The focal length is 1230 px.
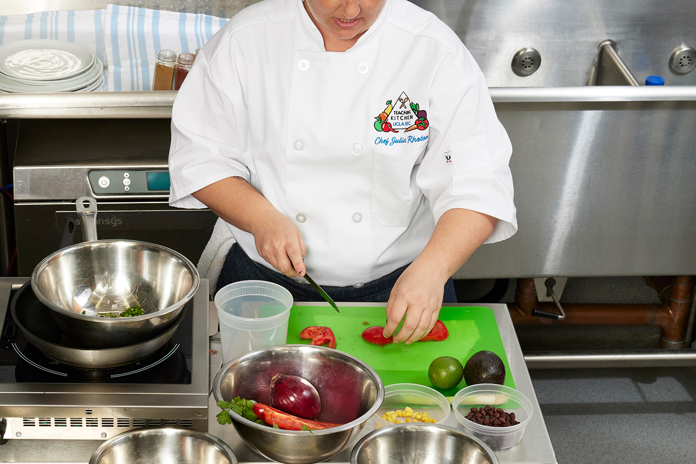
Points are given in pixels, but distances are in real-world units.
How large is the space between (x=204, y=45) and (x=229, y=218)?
0.42 meters

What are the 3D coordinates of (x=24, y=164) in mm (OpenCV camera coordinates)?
(-861, -181, 3246)

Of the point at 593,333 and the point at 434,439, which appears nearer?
the point at 434,439

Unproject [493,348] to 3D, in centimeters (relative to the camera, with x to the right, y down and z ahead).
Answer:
(28, 22, 237)

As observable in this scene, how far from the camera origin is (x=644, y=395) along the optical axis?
4.10 meters

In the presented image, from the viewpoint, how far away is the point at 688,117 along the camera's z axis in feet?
11.1

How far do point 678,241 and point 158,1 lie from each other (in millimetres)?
1681

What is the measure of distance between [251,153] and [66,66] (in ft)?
2.68

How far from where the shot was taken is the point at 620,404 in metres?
4.04

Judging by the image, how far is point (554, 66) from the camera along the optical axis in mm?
4038

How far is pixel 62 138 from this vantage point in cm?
339

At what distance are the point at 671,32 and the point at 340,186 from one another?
185 centimetres

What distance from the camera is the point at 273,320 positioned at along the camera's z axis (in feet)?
7.13

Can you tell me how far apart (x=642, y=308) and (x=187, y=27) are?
1.77 meters

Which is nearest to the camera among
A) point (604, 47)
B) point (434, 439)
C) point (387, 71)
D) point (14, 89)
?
point (434, 439)

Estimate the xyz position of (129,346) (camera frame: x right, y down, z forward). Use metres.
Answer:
(-0.36, 0.19, 1.98)

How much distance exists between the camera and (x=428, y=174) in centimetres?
264

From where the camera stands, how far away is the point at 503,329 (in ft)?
8.00

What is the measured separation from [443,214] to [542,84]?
1.66 meters

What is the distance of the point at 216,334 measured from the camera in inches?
90.9

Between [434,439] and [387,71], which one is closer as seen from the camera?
[434,439]

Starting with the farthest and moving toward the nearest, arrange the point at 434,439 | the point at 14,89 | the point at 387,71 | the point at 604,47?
the point at 604,47, the point at 14,89, the point at 387,71, the point at 434,439

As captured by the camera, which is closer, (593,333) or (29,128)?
(29,128)
